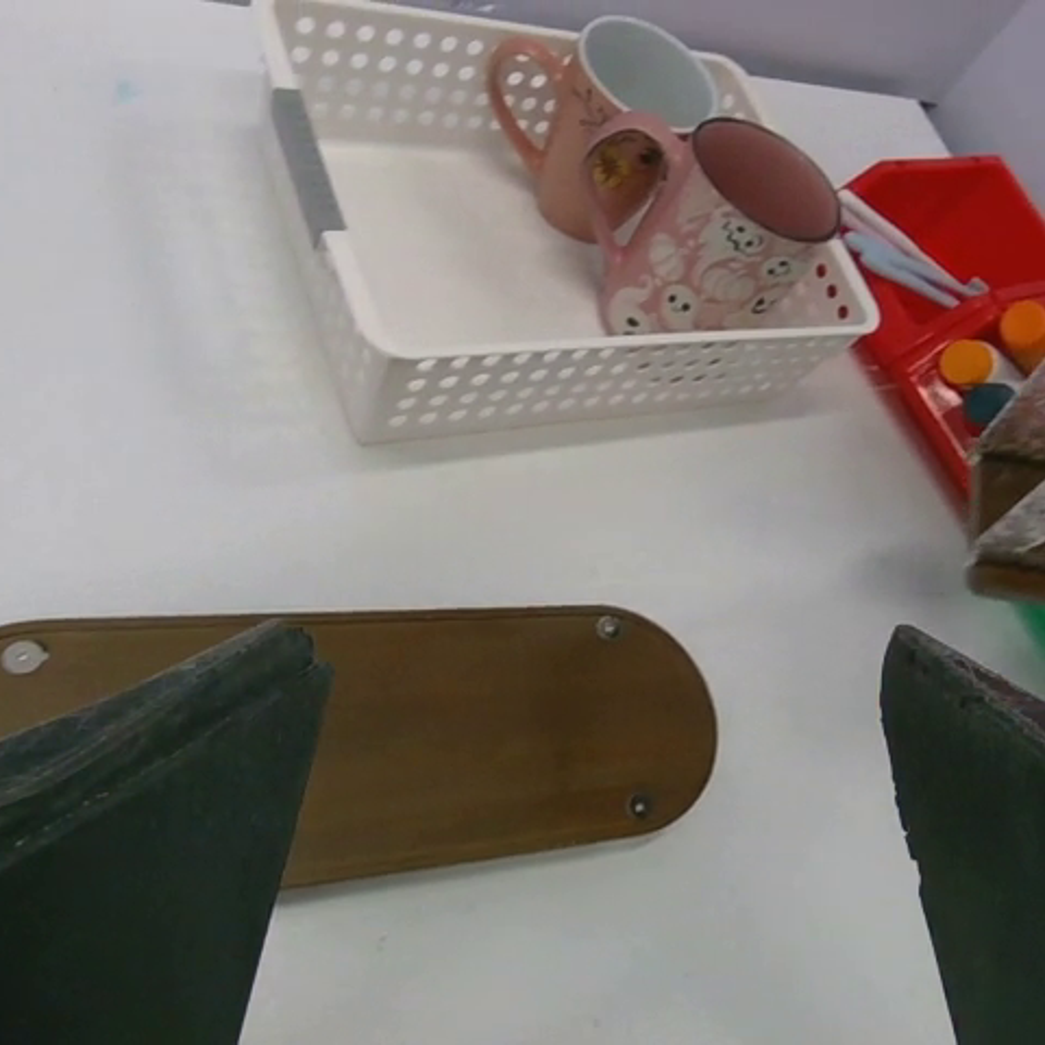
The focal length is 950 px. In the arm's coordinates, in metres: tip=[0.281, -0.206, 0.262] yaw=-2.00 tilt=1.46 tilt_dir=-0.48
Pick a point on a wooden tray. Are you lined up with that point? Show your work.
Wooden tray: at (521, 719)
Going straight down, the gripper lands at: (320, 908)
Gap right in the image ~ 0.062 m
Gap up in the image ~ 0.073 m
Image right, in the arm's axes = (cos(yaw), sin(yaw)) = (cos(-2.00), sin(-2.00)) = (-0.416, -0.909)
Image up, in the arm's axes = (-sin(yaw), cos(yaw)) = (0.909, -0.416)
Move = gap right * image right + gap up * image up = 0.062 * (-0.416, -0.909) + 0.073 * (0.909, -0.416) = (0.041, -0.087) m
Goal = tip + move = (0.281, -0.206) + (0.041, -0.087) = (0.322, -0.293) m
Length of the move = sqrt(0.041**2 + (-0.087)**2) = 0.096 m
Lined up (within 0.02 m)? 0.096 >= 0.02, so no
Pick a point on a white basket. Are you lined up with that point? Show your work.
White basket: at (449, 292)
Going straight down, the gripper lands at: (320, 908)
Gap right in the image ~ 0.010 m
Gap up in the image ~ 0.308 m
Image right, in the arm's axes = (cos(yaw), sin(yaw)) = (cos(-2.00), sin(-2.00)) = (-0.416, -0.909)
Image up, in the arm's axes = (-sin(yaw), cos(yaw)) = (0.909, -0.416)
Move = gap right * image right + gap up * image up = 0.010 * (-0.416, -0.909) + 0.308 * (0.909, -0.416) = (0.276, -0.137) m
Goal = tip + move = (0.281, -0.206) + (0.276, -0.137) = (0.557, -0.343) m
Length of the move = sqrt(0.276**2 + (-0.137)**2) = 0.308 m
Lined up (within 0.02 m)? 0.308 >= 0.02, so no
